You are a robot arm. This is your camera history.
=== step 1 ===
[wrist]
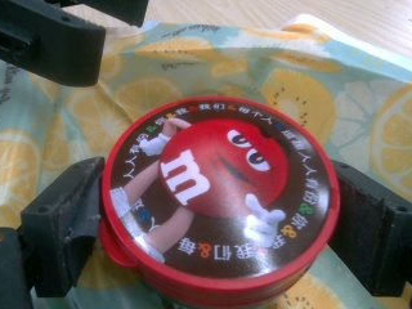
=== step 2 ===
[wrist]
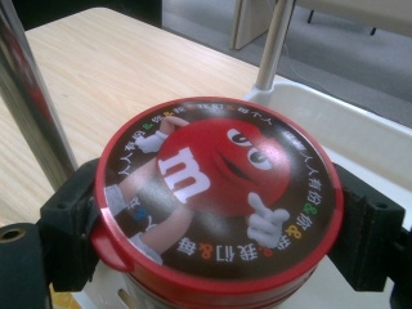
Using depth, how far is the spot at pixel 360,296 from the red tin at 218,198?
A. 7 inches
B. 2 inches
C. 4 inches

A.

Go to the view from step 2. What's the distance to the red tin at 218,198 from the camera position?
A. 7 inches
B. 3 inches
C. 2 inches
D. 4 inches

B.

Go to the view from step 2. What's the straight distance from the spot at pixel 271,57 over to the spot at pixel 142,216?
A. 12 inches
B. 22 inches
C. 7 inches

C.

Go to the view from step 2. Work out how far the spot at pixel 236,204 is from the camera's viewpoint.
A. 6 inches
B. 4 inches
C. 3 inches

C.

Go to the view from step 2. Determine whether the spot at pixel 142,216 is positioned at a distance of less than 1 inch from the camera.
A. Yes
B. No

B.

